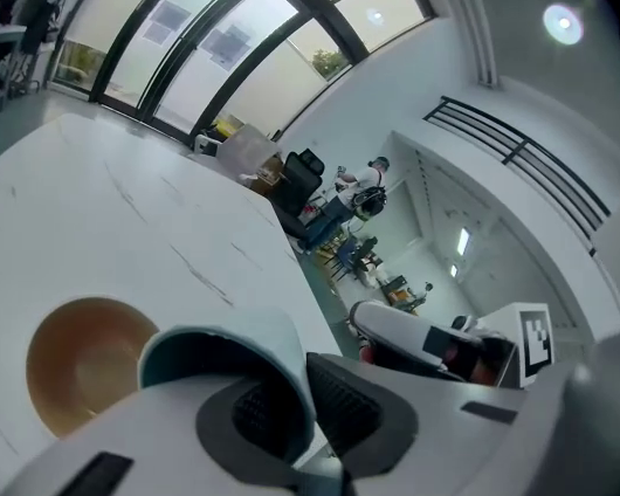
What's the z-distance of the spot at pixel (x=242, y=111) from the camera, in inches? 81.2 in
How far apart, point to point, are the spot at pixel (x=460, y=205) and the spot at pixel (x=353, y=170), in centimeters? 215.5 cm
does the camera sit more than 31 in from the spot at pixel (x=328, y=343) no
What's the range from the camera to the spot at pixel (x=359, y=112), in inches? 91.3 in
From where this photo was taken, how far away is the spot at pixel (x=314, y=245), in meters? 2.557 m
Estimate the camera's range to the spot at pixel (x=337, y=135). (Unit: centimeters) 248.8 cm
